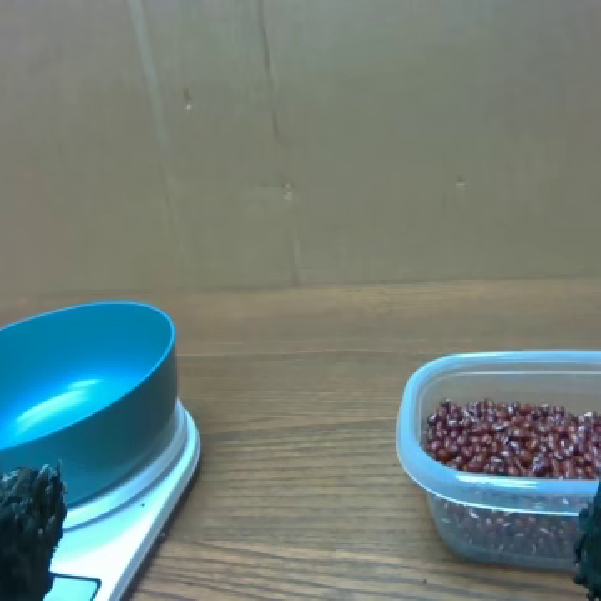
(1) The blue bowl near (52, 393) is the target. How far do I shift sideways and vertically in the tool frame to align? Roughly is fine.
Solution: 0.21m left and 0.16m down
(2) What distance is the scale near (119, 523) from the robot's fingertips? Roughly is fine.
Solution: around 0.27m
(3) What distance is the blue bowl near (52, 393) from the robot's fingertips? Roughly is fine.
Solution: around 0.37m
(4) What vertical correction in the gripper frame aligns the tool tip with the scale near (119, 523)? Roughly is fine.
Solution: 0.18m down
